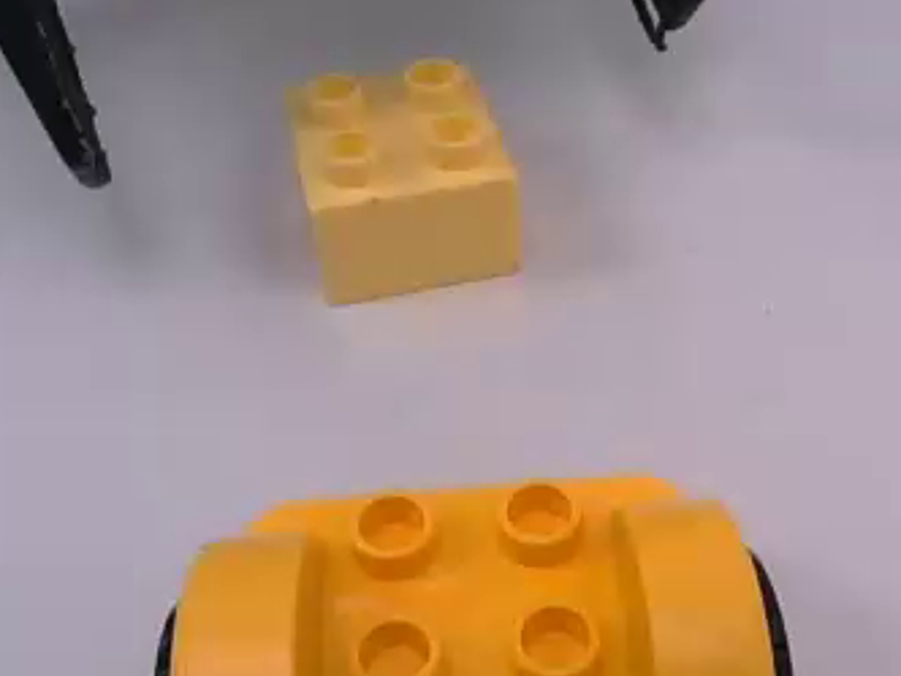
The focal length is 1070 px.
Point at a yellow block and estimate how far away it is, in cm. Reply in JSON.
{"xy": [408, 172], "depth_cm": 17.0}
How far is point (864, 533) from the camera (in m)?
0.152
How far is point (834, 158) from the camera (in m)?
0.210
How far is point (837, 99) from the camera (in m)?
0.223
